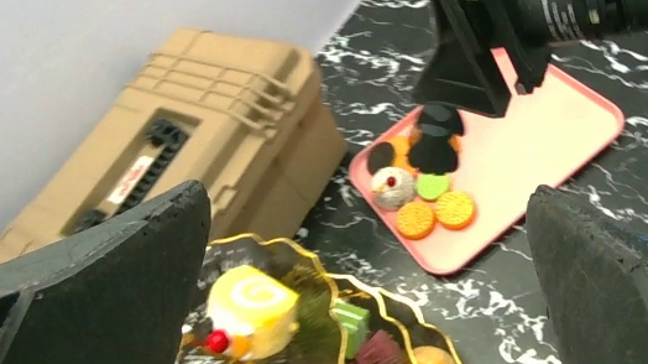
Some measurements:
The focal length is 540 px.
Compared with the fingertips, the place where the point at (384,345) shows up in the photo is lower.
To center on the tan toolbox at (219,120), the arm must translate left.
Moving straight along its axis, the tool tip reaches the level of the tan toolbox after 11.1 inches.
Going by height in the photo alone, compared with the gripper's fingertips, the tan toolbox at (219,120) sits higher.
